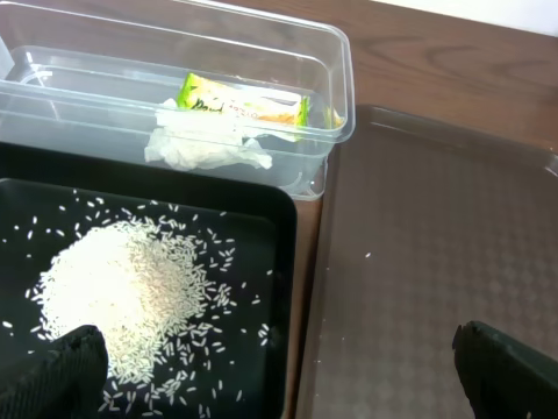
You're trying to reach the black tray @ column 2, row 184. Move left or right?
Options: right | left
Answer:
left
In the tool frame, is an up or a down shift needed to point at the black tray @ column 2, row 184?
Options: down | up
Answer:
down
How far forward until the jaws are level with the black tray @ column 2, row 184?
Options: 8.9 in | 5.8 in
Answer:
8.9 in
